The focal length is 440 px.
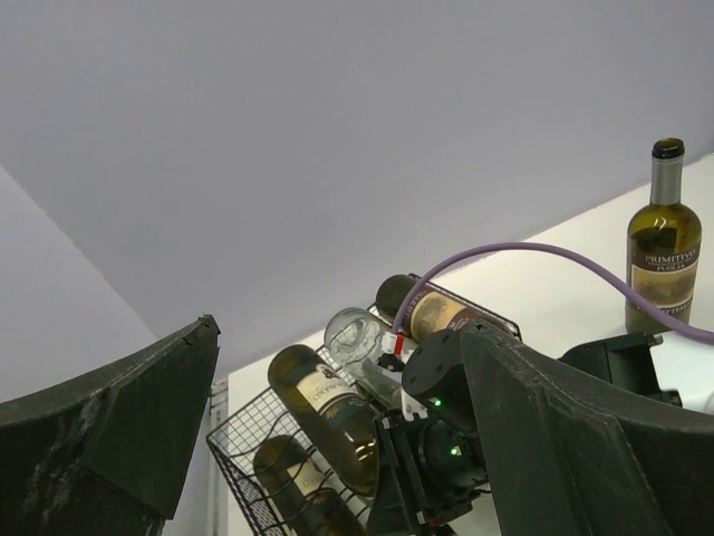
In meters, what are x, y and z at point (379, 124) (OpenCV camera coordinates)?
(0.032, -0.241, 0.707)

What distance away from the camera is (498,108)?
0.740m

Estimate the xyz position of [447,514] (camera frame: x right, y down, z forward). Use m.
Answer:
(0.072, 0.198, 0.356)

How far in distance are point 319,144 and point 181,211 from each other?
0.812 ft

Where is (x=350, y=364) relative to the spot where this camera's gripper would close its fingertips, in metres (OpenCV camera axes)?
(-0.005, 0.096, 0.403)

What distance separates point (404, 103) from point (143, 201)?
1.447 feet

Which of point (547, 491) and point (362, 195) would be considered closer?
point (547, 491)

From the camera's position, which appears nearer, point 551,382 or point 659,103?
point 551,382

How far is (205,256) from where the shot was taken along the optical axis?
2.460 feet

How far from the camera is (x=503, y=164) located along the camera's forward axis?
31.38 inches

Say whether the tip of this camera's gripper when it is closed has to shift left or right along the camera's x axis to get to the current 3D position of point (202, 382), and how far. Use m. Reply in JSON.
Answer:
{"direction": "left", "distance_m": 0.043}

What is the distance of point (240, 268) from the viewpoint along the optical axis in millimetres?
777

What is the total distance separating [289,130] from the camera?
678 millimetres

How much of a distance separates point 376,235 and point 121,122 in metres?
0.442

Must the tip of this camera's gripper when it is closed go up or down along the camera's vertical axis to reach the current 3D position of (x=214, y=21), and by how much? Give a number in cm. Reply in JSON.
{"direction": "up", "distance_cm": 35.8}

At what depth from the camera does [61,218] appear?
26.08 inches

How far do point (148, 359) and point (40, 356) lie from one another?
1.728ft

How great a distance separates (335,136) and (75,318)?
1.524ft

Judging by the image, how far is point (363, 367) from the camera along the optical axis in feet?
1.750

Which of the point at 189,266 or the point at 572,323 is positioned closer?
the point at 572,323

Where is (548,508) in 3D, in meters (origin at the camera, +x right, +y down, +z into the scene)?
(0.037, 0.046, 0.084)

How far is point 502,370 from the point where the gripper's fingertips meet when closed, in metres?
0.059

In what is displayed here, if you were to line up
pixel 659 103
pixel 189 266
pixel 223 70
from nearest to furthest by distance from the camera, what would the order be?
pixel 223 70 → pixel 189 266 → pixel 659 103

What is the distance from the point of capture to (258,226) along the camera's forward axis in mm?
745

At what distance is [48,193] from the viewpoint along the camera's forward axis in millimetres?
640

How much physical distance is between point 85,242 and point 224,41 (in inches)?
14.96

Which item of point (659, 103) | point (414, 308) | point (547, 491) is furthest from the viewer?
point (659, 103)
